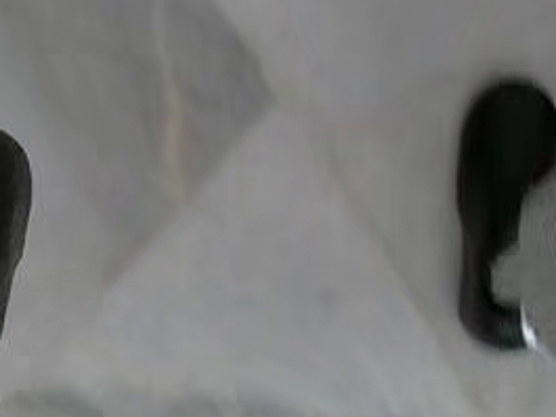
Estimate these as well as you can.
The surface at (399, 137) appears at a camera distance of 63.0 cm.
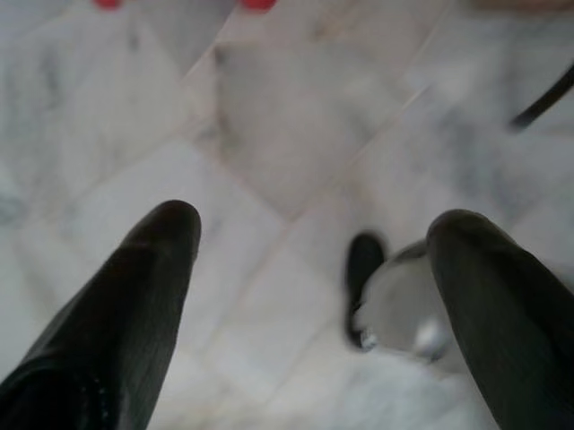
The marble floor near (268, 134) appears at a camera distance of 62.8 cm.
